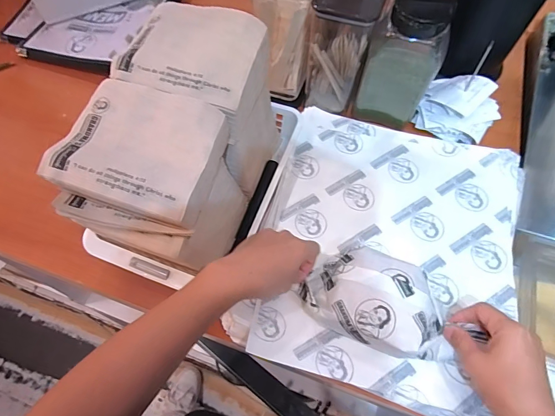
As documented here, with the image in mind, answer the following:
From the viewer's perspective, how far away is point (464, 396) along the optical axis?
1.314 feet

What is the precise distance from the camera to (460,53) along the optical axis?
0.593 metres

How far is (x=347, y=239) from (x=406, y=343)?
0.144 m

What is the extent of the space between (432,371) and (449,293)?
94 mm

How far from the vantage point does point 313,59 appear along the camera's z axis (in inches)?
20.90

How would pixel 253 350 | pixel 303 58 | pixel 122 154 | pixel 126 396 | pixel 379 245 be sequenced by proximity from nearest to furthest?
pixel 126 396 < pixel 122 154 < pixel 253 350 < pixel 379 245 < pixel 303 58

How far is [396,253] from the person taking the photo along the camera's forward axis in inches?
18.88

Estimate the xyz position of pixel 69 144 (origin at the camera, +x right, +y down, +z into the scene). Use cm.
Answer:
(-20.1, -6.2, 33.7)

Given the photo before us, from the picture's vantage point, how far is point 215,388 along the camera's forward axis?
1160 mm

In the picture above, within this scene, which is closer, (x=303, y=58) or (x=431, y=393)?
(x=431, y=393)

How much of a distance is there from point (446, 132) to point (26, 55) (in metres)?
0.721

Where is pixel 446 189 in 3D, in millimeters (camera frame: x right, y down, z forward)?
(229, -25, 526)

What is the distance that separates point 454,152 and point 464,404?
0.329m

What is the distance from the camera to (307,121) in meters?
0.575

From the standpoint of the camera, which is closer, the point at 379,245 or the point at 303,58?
the point at 379,245

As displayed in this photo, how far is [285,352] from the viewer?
1.324 feet

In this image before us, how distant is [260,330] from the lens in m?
0.412

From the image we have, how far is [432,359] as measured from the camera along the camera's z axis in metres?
0.417

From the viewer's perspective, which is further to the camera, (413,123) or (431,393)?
(413,123)

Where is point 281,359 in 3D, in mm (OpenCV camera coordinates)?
(3, 165, 398)

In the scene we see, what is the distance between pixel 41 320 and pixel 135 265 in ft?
3.673

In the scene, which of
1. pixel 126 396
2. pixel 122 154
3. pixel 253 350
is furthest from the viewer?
pixel 253 350

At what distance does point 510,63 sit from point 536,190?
0.817 feet
